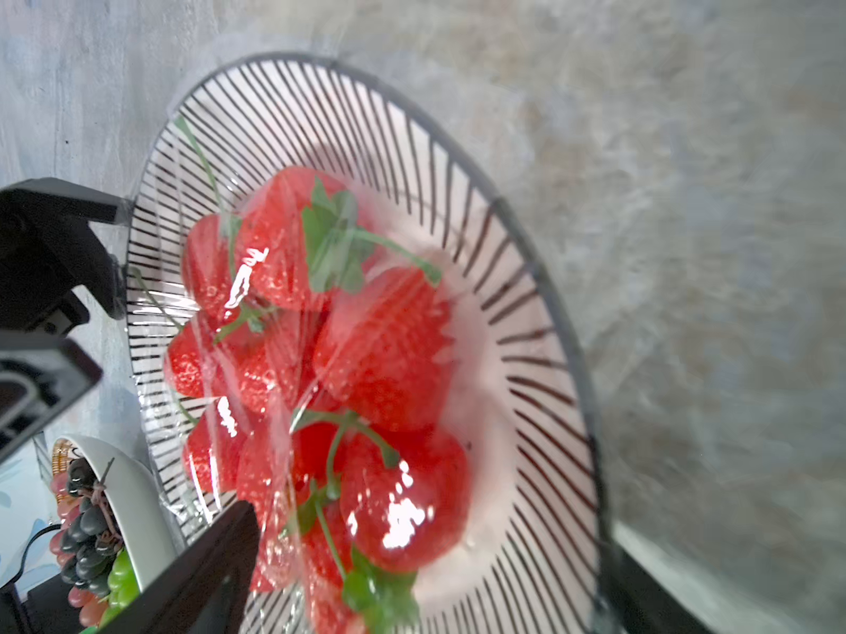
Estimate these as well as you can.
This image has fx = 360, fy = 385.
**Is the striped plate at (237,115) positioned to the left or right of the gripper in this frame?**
Left

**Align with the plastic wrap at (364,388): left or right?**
Left

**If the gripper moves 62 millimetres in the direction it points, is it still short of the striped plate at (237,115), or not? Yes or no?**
Yes

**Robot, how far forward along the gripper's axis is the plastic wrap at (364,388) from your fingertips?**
~1.6 centimetres

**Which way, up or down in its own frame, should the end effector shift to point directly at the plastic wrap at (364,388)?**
Up

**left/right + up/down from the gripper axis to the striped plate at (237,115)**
Left: 7.7 centimetres, up: 9.2 centimetres

